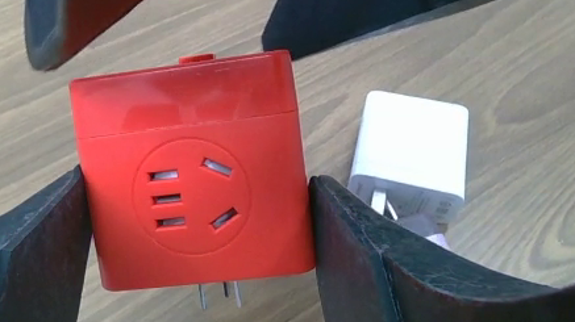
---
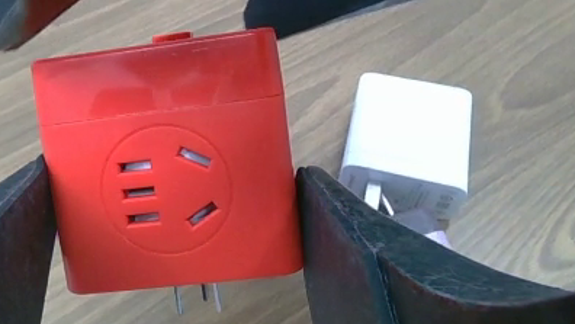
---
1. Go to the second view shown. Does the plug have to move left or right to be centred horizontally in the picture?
Right.
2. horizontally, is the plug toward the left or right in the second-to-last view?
Left.
